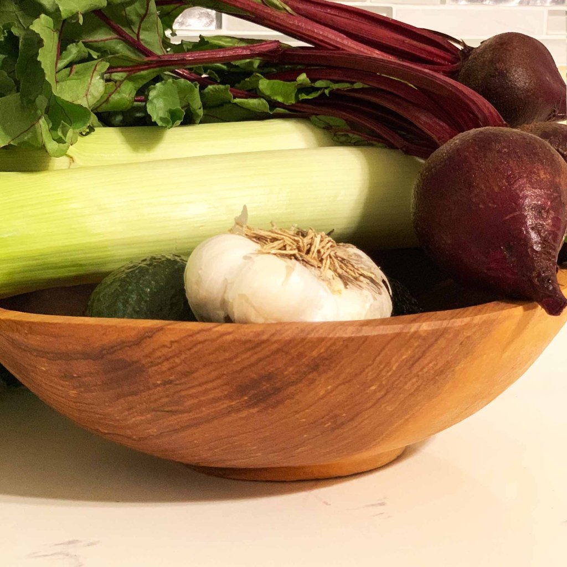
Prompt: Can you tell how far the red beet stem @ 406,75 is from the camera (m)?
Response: 0.445m

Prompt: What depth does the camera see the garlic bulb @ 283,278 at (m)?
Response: 0.349m

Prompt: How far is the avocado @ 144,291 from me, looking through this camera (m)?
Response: 0.380m

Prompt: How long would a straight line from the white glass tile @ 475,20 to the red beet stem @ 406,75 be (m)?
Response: 0.366m

